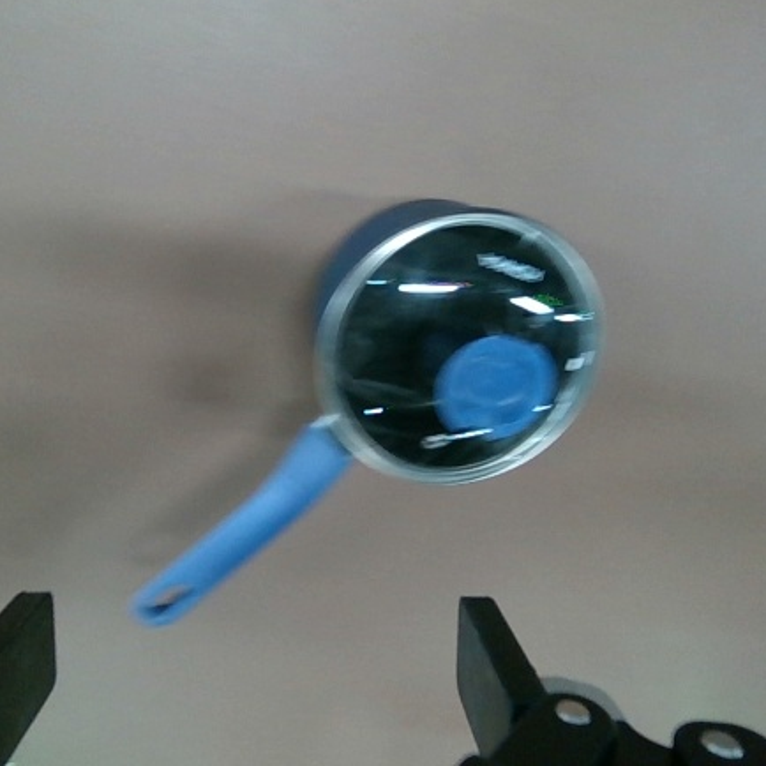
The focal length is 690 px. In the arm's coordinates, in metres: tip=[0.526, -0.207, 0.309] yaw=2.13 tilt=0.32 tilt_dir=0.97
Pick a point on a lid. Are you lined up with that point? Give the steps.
Lid: at (405, 343)
Going straight down, the gripper lands at: (221, 268)
Offset right in the picture ≈ 0.105 m
Offset up in the picture ≈ -0.032 m
Picture right, in the arm's axes = (cos(yaw), sin(yaw)) = (cos(2.13), sin(2.13)) = (-0.531, 0.848)
Picture up, in the arm's axes = (-sin(yaw), cos(yaw)) = (-0.848, -0.531)
Move = offset right · picture right + offset up · picture up = 0.105 · (-0.531, 0.848) + (-0.032) · (-0.848, -0.531) = (-0.029, 0.106) m
Target = tip + move = (0.526, -0.207) + (-0.029, 0.106) = (0.497, -0.101) m
Length of the move = √((-0.029)² + 0.106²) = 0.110 m
Lined up (within 0.02 m)? 0.110 ≥ 0.02, so no
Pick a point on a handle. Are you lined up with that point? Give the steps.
Handle: at (244, 537)
Going straight down, the gripper lands at: (221, 268)
Offset right in the picture ≈ 0.002 m
Offset up in the picture ≈ -0.146 m
Picture right, in the arm's axes = (cos(yaw), sin(yaw)) = (cos(2.13), sin(2.13)) = (-0.531, 0.848)
Picture up, in the arm's axes = (-sin(yaw), cos(yaw)) = (-0.848, -0.531)
Move = offset right · picture right + offset up · picture up = 0.002 · (-0.531, 0.848) + (-0.146) · (-0.848, -0.531) = (0.123, 0.079) m
Target = tip + move = (0.526, -0.207) + (0.123, 0.079) = (0.649, -0.128) m
Length of the move = √(0.123² + 0.079²) = 0.146 m
Lined up (within 0.02 m)? 0.146 ≥ 0.02, so no
